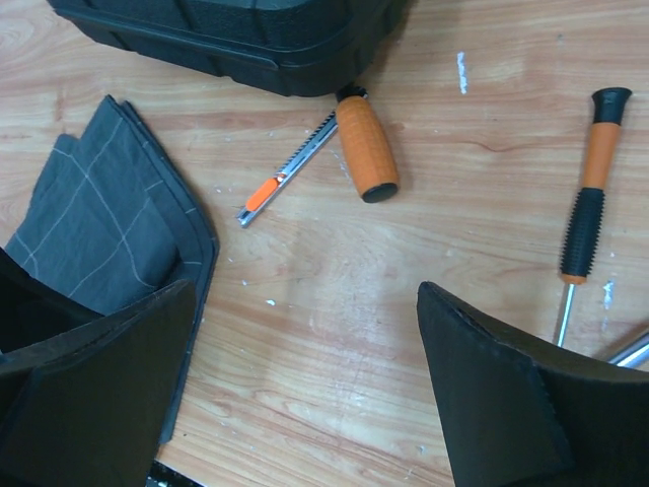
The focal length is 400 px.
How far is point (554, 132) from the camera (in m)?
0.20
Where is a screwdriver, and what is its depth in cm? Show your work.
Pixel: (580, 246)
Edges: (556, 337), (613, 87)
Apparent size = sqrt((613 - 556)^2 + (337 - 87)^2) = 256 px
Real size: about 12.2 cm
Distance from the camera = focal length * real size / apparent size = 400 * 12.2 / 256 = 19.1 cm
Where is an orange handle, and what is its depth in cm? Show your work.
Pixel: (366, 147)
Edges: (350, 96), (382, 200)
Apparent size = sqrt((382 - 350)^2 + (200 - 96)^2) = 109 px
Real size: about 6.6 cm
Distance from the camera = focal length * real size / apparent size = 400 * 6.6 / 109 = 24.2 cm
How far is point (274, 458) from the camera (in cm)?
25.3
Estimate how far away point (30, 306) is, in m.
0.23
